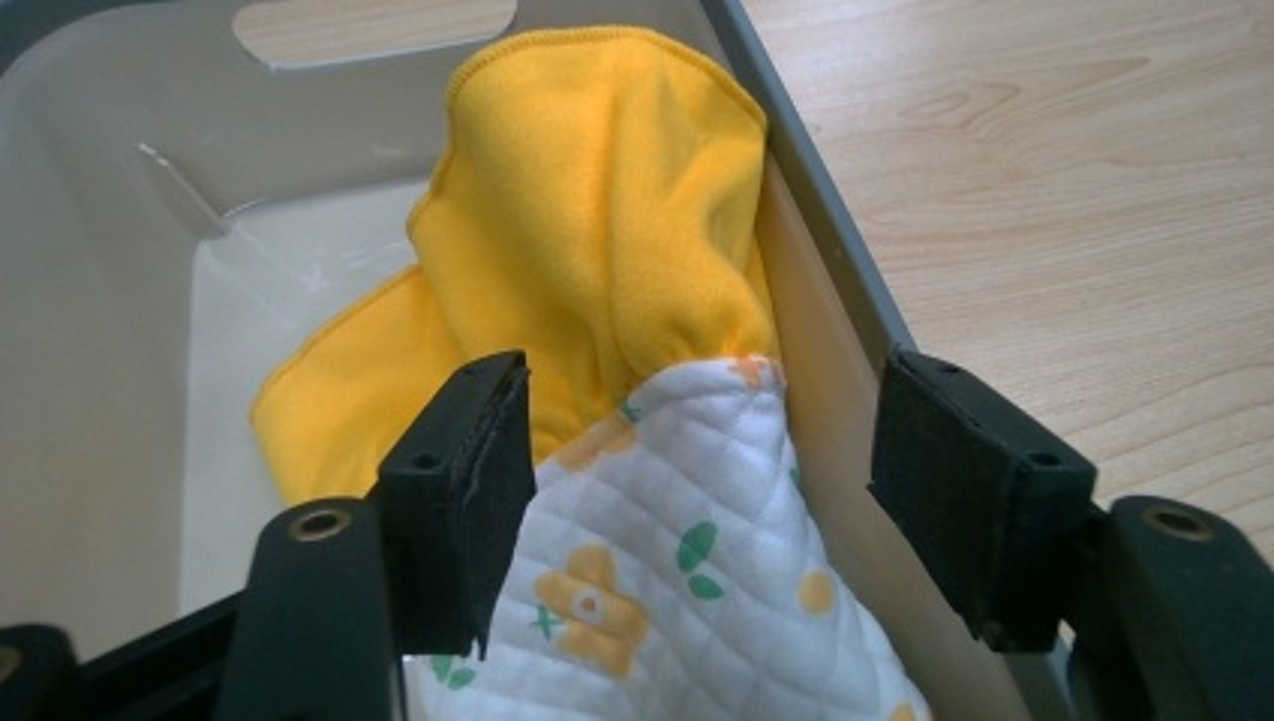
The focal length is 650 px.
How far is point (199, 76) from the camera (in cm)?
19.7
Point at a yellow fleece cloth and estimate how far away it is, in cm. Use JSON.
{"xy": [581, 217], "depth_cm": 12.6}
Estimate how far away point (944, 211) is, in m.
0.258
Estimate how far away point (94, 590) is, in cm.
15.6
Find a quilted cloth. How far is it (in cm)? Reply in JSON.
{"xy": [677, 611], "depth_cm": 12.5}
